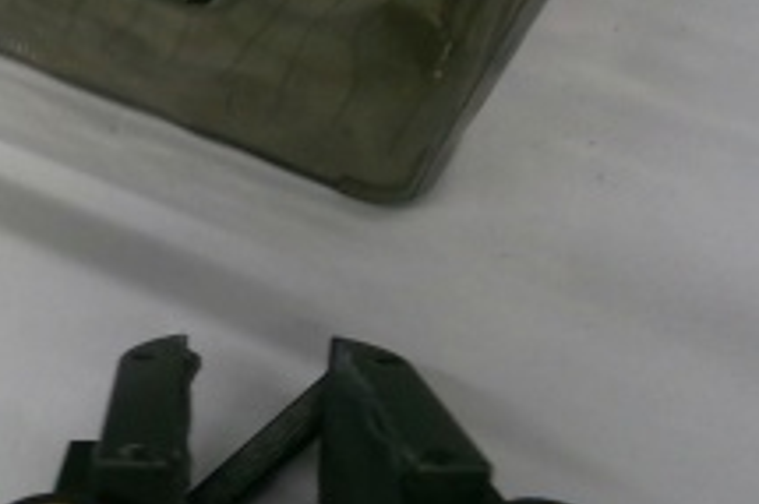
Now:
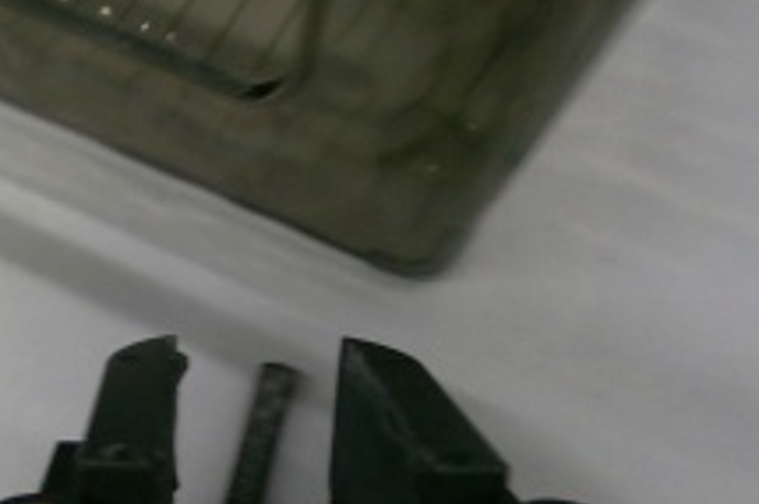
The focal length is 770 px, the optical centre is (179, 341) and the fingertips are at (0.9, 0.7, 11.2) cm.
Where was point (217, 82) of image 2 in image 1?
out of view
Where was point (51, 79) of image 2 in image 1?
out of view
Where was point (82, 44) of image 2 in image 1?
out of view
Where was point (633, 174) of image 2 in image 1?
[624, 82]
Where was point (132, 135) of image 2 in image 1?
[75, 61]
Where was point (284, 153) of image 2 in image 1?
[243, 73]
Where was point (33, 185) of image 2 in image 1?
out of view
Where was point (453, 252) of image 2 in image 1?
[431, 175]
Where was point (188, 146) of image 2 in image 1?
[137, 70]
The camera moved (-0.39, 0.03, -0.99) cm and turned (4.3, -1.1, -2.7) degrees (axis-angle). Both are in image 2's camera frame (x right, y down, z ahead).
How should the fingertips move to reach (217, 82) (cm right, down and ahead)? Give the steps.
Match in image 1: out of view, so can't triangulate
Estimated depth: about 11.7 cm
Right of the camera = (x - centre x) * depth / focal length = (217 - 179) * 11.7 / 770 = 0.6 cm
Down from the camera = (y - centre y) * depth / focal length = (82 - 341) * 11.7 / 770 = -3.9 cm
From the fingertips = (right, down, depth) - fingertips = (0.6, -3.9, 11.7) - (0.9, 0.7, 11.2) = (-0.3, -4.6, 0.5) cm
Would the fingertips close on that exact spot? no
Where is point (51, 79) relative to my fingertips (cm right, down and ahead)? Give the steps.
Match in image 1: out of view, so can't triangulate
Estimated depth: about 13.7 cm
Right of the camera = (x - centre x) * depth / focal length = (51 - 179) * 13.7 / 770 = -2.3 cm
Down from the camera = (y - centre y) * depth / focal length = (79 - 341) * 13.7 / 770 = -4.7 cm
From the fingertips = (right, down, depth) - fingertips = (-2.3, -4.7, 13.7) - (0.9, 0.7, 11.2) = (-3.2, -5.4, 2.5) cm
Would the fingertips close on that exact spot? no
